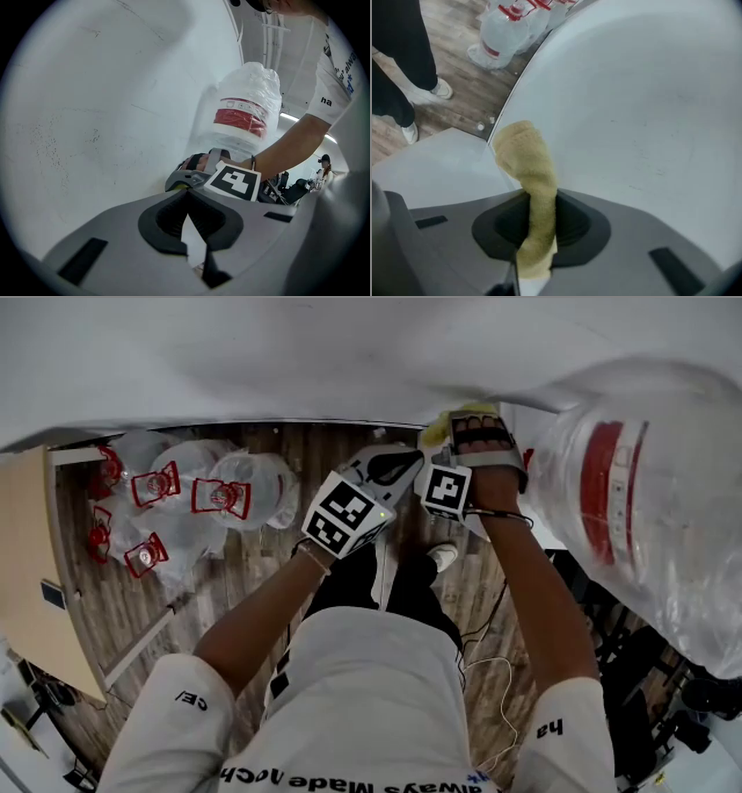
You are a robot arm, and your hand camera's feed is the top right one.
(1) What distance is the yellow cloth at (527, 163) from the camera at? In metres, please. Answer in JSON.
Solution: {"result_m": 0.097}
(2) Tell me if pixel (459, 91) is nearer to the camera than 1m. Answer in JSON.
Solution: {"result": true}
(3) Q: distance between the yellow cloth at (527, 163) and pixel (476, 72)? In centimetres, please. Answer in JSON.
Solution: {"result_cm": 90.6}
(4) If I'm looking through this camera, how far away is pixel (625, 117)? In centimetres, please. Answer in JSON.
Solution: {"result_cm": 13.6}
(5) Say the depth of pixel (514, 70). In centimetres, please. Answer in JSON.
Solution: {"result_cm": 70.5}
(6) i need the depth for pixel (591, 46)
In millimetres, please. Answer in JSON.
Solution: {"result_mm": 226}
